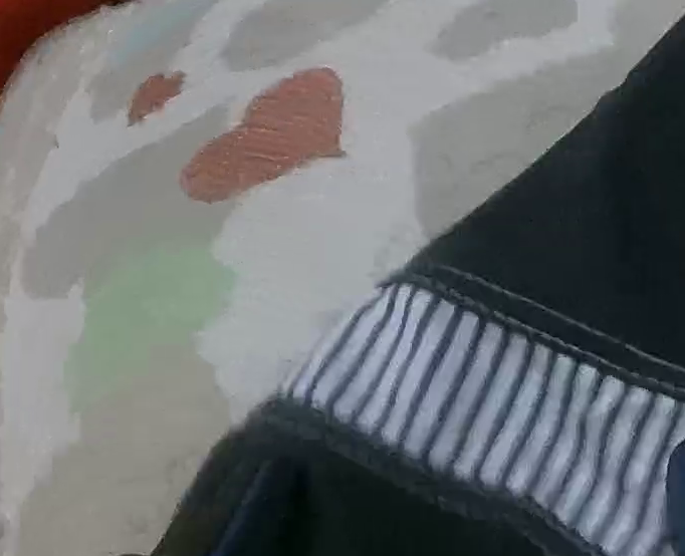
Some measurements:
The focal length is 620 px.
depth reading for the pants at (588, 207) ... 5.7 inches
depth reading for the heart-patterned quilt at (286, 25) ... 13.7 inches
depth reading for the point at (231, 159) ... 11.5 inches
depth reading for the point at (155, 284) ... 10.3 inches
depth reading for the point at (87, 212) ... 12.9 inches
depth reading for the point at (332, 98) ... 11.2 inches
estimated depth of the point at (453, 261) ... 6.0 inches
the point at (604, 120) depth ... 6.3 inches
